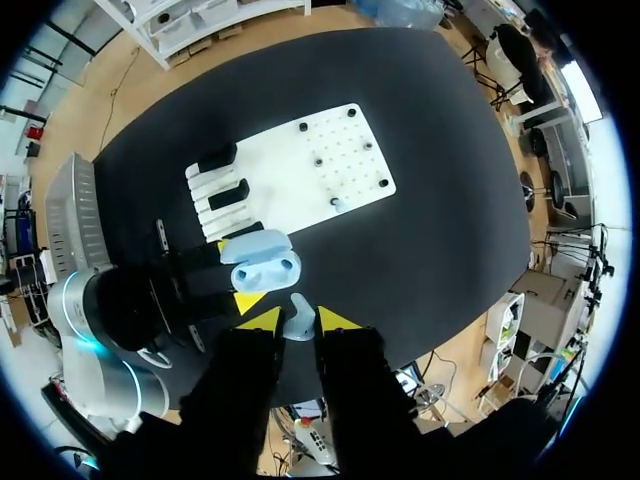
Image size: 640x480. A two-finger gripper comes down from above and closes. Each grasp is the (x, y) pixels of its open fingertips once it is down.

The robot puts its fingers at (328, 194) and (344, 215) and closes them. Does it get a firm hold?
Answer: Yes

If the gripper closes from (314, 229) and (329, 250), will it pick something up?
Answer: No

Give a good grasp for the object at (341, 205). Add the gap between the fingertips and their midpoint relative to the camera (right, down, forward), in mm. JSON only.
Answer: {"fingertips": [[325, 210], [346, 199]], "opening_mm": 33, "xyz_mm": [40, -40, 292]}

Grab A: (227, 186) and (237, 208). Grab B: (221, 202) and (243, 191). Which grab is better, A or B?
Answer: A

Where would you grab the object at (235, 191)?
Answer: [[228, 183], [237, 210]]

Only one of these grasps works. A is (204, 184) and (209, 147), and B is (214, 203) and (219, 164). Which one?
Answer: A

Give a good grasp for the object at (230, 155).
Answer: [[218, 146], [224, 174]]

